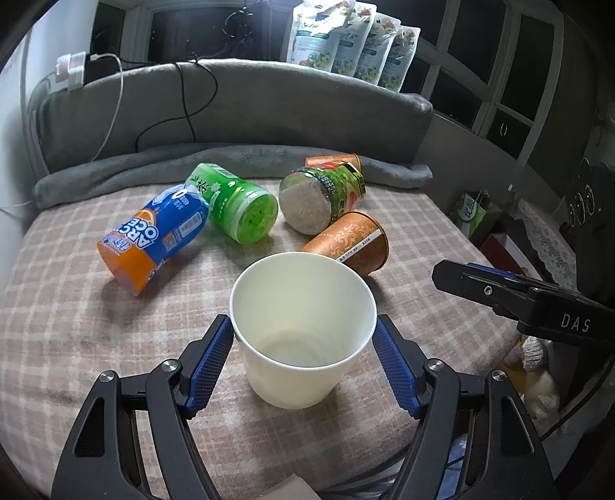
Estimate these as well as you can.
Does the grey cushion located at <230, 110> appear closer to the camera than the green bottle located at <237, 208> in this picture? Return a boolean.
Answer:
false
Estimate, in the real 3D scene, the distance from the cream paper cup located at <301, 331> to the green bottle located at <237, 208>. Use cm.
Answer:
approximately 13.2 centimeters
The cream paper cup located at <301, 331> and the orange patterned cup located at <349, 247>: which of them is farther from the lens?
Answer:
the orange patterned cup
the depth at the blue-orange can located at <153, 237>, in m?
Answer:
approximately 0.181 meters
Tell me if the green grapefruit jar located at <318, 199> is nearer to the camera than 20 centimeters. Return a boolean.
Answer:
false
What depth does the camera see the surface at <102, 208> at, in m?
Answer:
approximately 0.256 meters
